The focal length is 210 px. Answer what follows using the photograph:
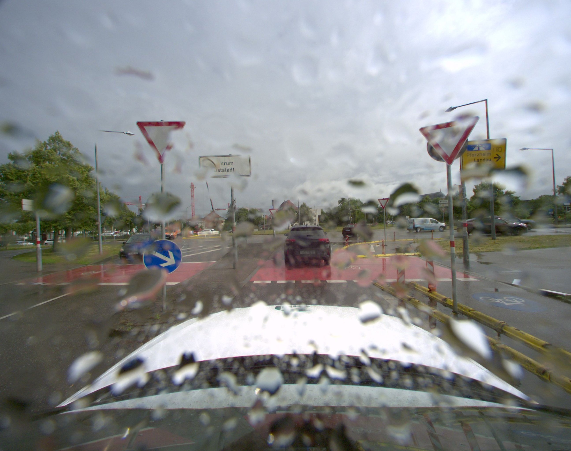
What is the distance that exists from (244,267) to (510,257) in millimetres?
10313

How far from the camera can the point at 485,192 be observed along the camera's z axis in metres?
48.8

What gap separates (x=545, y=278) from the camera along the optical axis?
5279 millimetres

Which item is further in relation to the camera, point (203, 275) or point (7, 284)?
point (7, 284)

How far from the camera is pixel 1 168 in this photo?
20.9m

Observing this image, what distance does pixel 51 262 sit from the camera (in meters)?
13.7

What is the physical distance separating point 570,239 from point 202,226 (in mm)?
20852

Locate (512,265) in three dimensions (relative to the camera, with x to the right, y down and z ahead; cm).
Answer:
(724, 132, 693)

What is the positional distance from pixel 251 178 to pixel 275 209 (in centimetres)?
1026

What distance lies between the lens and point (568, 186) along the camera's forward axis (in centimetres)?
5413

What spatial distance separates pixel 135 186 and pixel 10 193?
2942 cm

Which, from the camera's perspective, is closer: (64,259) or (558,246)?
(558,246)

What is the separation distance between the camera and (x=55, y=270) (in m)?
10.5

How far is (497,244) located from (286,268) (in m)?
12.4

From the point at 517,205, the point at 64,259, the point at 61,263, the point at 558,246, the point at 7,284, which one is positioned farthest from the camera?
the point at 517,205

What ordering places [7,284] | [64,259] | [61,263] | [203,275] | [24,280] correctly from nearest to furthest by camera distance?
[203,275] < [7,284] < [24,280] < [61,263] < [64,259]

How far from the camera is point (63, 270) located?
10.6m

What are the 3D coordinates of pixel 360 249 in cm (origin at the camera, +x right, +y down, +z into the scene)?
(552, 195, 1668)

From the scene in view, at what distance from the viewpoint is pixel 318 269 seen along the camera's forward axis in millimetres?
7584

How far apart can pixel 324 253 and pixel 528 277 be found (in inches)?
212

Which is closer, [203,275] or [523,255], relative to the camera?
[203,275]

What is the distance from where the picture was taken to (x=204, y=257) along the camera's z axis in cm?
385

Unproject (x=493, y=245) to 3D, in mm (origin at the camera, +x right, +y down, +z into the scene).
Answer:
(11230, 1177, 11783)
